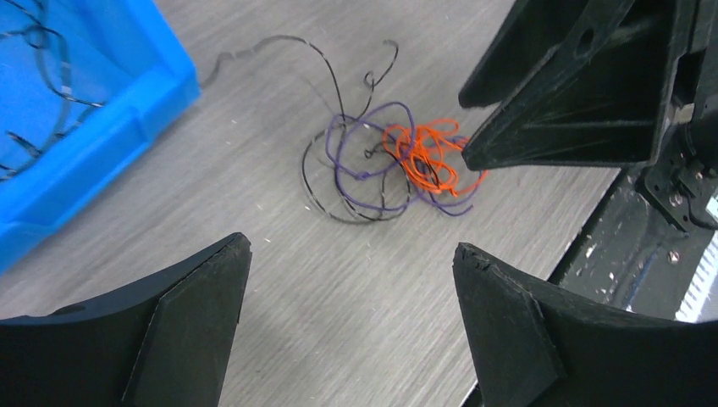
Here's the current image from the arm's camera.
est. distance the point at (230, 36) to the blue plastic bin at (102, 111) ... 12.2 centimeters
the blue plastic bin at (102, 111) vs the point at (99, 254) nearer ... The blue plastic bin at (102, 111)
measured depth of the point at (197, 324) ... 10.0 centimeters
